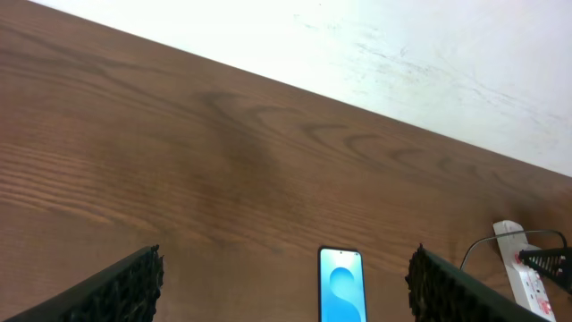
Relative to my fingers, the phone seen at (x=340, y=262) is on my right.
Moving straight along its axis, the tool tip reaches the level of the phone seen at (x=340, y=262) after 27 cm.
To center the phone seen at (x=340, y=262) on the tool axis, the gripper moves 8 cm to the right and 27 cm down.
